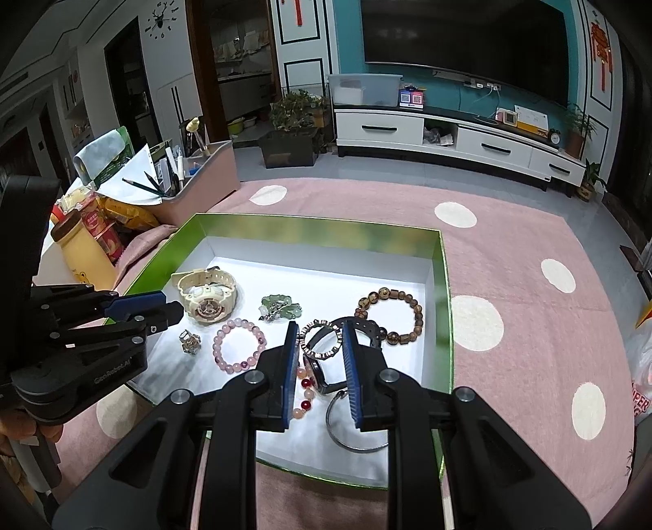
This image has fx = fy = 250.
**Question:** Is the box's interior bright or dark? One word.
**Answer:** Bright

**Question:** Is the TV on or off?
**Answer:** The TV screen is dark, so it appears to be off.

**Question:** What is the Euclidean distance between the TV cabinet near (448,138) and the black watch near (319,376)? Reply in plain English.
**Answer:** approx 179.9 cm

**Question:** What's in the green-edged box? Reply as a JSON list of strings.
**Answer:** ["cream-coloured watch", "pink bead bracelet", "brown bead bracelet", "green leaf-like ornament", "small metallic ornament", "black band", "ring of small beads", "red and pink bead bracelet", "thin metal bangle"]

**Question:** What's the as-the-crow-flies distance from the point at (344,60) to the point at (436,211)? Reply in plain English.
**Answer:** Straight line: 179.7 cm.

